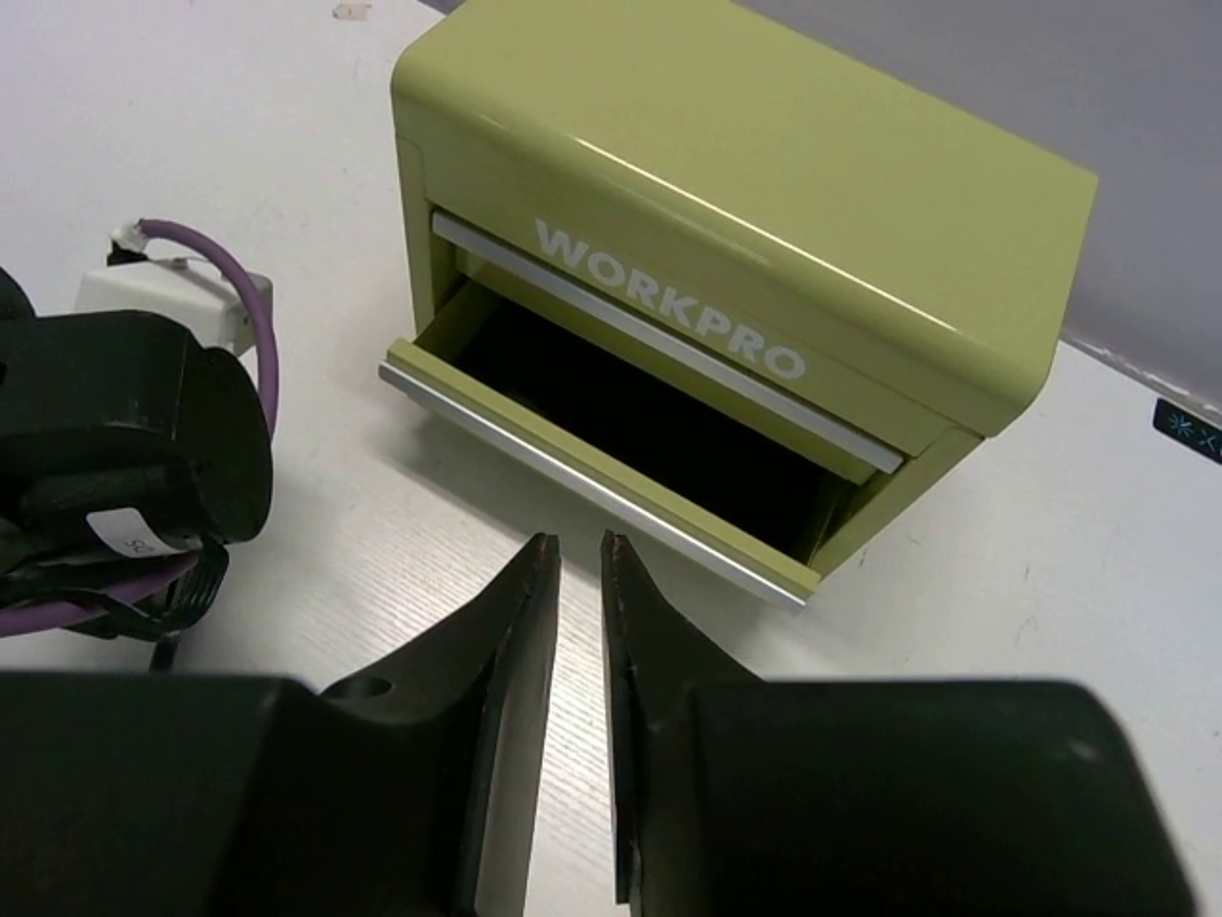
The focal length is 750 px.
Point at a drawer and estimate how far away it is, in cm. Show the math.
Pixel: (690, 476)
Opposite edges: (423, 333), (818, 546)
Apparent size = sqrt((818 - 423)^2 + (546 - 333)^2) = 449 px
Real size: about 24.2 cm
Distance = focal length * real size / apparent size = 750 * 24.2 / 449 = 40.4 cm
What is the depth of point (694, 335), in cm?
32.4
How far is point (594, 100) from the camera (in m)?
0.30
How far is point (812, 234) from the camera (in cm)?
28.0
